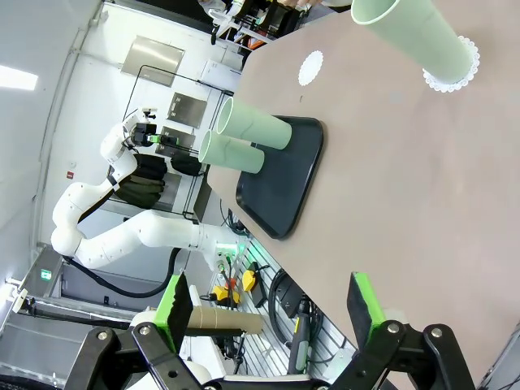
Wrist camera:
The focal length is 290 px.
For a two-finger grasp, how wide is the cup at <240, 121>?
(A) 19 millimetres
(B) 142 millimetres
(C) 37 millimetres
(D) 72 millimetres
(D) 72 millimetres
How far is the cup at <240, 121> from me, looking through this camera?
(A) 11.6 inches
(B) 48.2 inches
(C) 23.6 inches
(C) 23.6 inches
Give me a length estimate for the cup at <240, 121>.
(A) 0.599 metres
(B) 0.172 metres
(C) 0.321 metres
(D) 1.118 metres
(B) 0.172 metres
